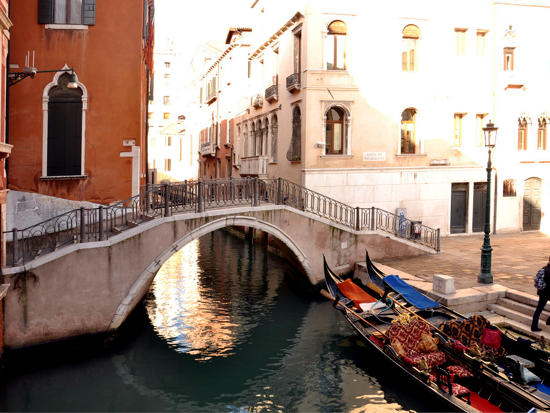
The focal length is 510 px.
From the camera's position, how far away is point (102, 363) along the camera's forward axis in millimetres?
9529

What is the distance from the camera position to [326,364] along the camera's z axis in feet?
31.2

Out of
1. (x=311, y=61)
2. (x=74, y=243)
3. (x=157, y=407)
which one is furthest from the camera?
(x=311, y=61)

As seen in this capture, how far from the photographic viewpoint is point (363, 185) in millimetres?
15962

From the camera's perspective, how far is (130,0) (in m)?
11.2

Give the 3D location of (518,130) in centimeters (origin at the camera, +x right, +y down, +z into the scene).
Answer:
(853, -267, 1784)

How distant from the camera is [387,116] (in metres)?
16.2

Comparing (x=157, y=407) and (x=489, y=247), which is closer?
(x=157, y=407)

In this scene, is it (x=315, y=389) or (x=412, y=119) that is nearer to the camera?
(x=315, y=389)

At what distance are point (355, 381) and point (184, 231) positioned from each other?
15.6ft

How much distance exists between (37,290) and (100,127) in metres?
3.81

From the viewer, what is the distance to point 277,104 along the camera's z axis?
1845 cm

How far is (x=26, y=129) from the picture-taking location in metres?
10.8

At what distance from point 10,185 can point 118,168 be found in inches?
87.5

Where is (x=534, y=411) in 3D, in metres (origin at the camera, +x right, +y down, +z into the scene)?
(3.18, 2.50, 6.23)

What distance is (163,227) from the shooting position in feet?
35.2

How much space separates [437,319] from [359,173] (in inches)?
283

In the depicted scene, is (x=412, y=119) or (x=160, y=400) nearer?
(x=160, y=400)

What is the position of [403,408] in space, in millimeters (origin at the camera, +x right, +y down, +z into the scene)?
(1938, 3028, 7678)

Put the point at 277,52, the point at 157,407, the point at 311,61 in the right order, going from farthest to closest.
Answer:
1. the point at 277,52
2. the point at 311,61
3. the point at 157,407

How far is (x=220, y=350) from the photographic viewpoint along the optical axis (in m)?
10.1

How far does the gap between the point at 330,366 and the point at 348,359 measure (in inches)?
17.5

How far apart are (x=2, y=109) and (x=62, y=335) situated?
4187 mm
